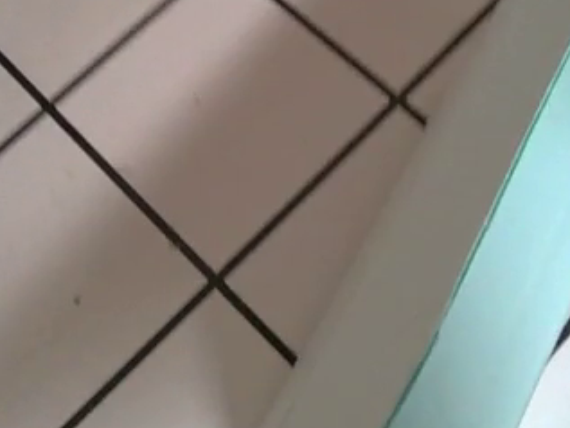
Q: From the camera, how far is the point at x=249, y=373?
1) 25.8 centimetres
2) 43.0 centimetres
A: 1
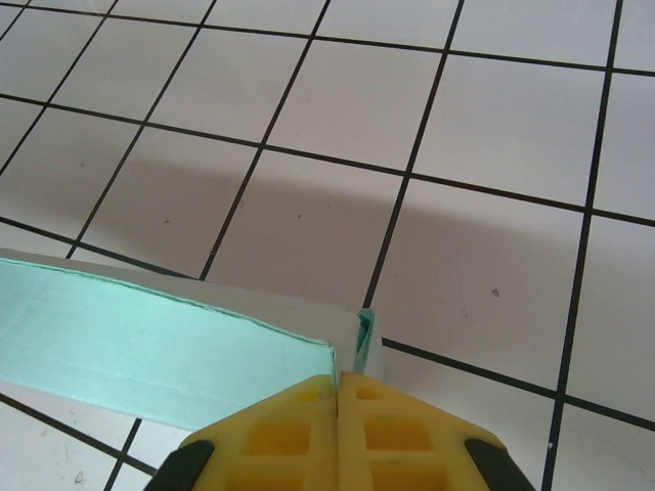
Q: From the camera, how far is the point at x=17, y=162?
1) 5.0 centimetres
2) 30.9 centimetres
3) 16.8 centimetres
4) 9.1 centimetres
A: 2
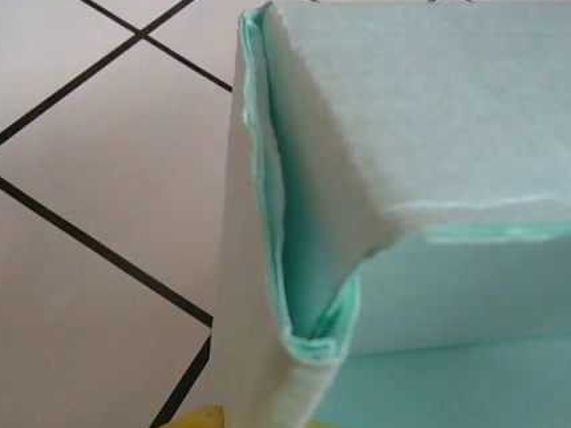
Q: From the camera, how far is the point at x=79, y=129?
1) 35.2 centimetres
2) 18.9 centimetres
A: 2
